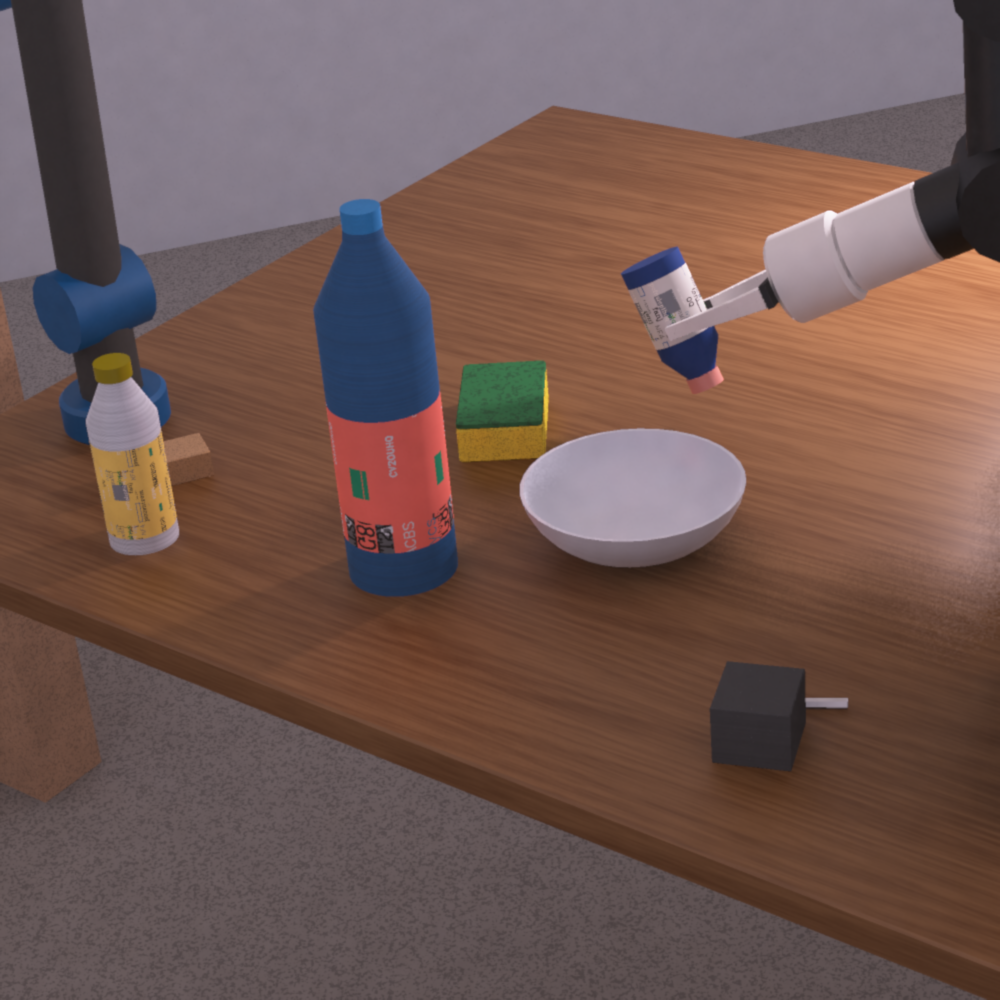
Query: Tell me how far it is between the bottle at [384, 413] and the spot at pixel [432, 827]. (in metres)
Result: 1.41 m.
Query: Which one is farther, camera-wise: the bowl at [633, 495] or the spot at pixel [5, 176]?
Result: The spot at pixel [5, 176].
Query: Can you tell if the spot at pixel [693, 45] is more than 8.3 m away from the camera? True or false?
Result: False.
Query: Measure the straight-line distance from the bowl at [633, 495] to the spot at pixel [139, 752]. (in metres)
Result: 1.53 m.
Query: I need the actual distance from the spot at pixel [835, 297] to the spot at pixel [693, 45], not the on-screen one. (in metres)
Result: 3.21 m.
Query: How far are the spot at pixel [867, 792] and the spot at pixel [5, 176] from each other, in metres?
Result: 3.47 m.
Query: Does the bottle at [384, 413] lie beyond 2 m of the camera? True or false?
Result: False.
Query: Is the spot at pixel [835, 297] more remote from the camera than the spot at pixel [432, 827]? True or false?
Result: False.
